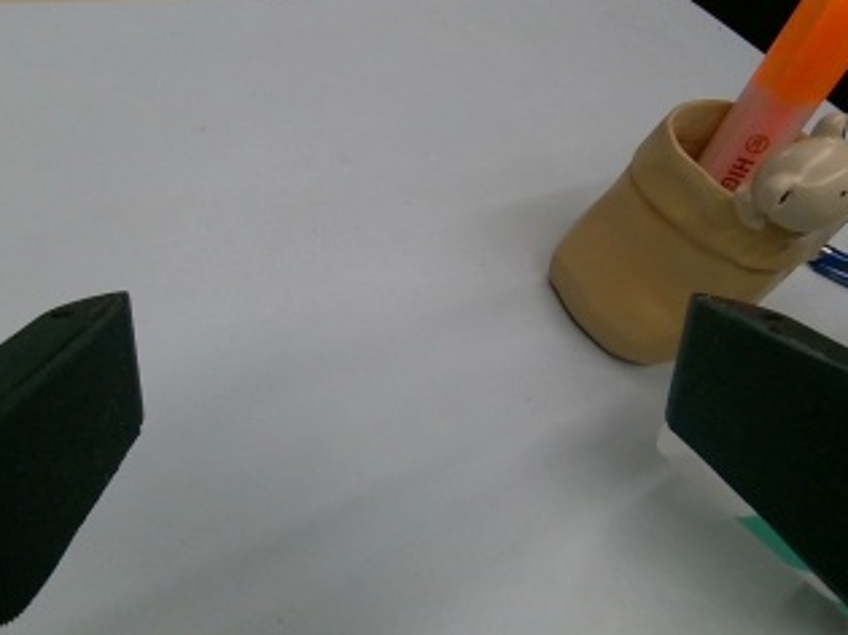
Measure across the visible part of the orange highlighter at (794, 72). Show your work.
True span ≈ 2.4 cm
Edges: (768, 53), (824, 95)
Apparent span = sqrt((824 - 768)^2 + (95 - 53)^2) = 70 px
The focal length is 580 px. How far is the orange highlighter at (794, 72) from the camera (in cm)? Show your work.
Depth = focal length * true span / apparent span = 580 * 2.4 / 70 = 19.9 cm
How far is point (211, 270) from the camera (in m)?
0.21
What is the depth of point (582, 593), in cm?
17.2
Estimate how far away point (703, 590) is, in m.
0.18
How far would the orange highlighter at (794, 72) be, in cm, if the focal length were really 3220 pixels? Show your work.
Depth = focal length * true span / apparent span = 3220 * 2.4 / 70 = 110.4 cm
